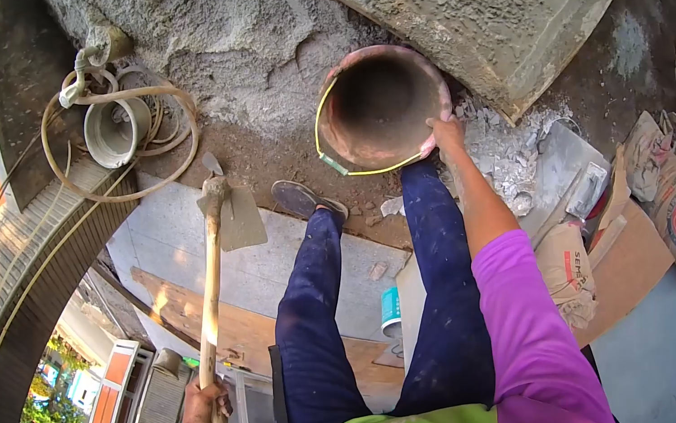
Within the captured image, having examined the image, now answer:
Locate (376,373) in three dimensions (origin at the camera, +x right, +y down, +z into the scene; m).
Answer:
(0.315, 1.298, 1.943)

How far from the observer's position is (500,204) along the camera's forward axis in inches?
15.34

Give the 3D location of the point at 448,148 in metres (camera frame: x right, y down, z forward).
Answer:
(0.214, -0.123, 0.499)

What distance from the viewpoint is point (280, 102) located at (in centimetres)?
76.0

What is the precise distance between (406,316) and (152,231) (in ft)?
4.104

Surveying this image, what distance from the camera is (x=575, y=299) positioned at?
56.3 centimetres

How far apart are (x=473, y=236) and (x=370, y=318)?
1.125 meters

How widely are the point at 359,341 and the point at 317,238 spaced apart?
1.045 meters

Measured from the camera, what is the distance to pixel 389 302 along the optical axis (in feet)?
3.907

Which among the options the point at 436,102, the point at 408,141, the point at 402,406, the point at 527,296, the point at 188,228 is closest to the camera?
the point at 527,296

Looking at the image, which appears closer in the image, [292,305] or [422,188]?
[292,305]

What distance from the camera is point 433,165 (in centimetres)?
74.9

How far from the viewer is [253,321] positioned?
1568 mm

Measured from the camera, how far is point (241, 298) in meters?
1.416

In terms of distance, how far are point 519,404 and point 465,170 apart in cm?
39.3

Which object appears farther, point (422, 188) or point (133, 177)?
point (133, 177)

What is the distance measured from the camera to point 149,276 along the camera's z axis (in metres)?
1.417

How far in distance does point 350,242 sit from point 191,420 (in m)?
0.859

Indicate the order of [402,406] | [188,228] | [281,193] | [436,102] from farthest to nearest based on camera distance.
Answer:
[188,228] > [281,193] > [436,102] > [402,406]

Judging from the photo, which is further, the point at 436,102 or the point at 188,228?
the point at 188,228

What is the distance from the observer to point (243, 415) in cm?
185.6

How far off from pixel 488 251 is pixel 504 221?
0.059 meters

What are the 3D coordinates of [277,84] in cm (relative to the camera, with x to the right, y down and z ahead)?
(-17.1, -35.9, 71.6)
